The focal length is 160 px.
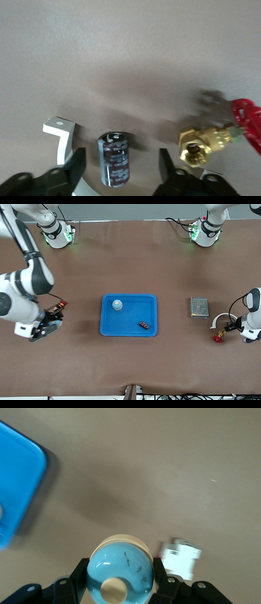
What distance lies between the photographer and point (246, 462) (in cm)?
31.8

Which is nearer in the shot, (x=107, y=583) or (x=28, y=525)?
(x=107, y=583)

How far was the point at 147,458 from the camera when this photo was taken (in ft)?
1.081

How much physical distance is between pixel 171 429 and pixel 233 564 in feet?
1.081

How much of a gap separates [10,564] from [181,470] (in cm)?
47.4

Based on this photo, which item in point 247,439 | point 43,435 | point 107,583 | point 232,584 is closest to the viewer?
point 107,583

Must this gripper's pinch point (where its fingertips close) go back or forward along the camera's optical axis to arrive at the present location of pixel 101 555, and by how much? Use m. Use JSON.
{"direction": "back", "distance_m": 0.035}

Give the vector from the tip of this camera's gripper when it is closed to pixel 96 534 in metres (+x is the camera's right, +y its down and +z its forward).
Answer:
(-0.071, 0.005, 0.204)

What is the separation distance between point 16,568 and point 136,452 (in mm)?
413

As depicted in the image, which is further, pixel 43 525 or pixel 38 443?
pixel 43 525

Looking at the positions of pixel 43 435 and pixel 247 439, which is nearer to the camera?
pixel 247 439

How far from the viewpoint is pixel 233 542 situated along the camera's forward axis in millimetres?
349

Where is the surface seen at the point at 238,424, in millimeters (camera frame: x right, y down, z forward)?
(209, -161, 306)

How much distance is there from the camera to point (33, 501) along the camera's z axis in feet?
1.191

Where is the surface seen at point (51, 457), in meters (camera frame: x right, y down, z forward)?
(-0.173, -0.107, 0.341)

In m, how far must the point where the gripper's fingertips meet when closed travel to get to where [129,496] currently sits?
0.200

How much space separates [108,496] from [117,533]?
0.088m

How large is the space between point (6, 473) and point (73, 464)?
0.157 meters

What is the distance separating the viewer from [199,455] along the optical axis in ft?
1.054

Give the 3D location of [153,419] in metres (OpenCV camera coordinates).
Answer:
(0.045, -0.174, 0.315)

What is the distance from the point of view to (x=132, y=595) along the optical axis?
0.120 m

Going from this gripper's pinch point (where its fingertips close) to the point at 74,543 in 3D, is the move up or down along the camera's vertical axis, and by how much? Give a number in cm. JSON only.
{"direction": "down", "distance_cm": 2.8}

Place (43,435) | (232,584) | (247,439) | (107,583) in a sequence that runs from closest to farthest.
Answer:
(107,583) < (247,439) < (43,435) < (232,584)

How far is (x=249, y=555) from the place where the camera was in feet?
1.154

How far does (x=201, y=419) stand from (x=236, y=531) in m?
0.249

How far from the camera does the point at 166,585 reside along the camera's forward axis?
106mm

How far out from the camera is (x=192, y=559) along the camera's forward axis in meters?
0.326
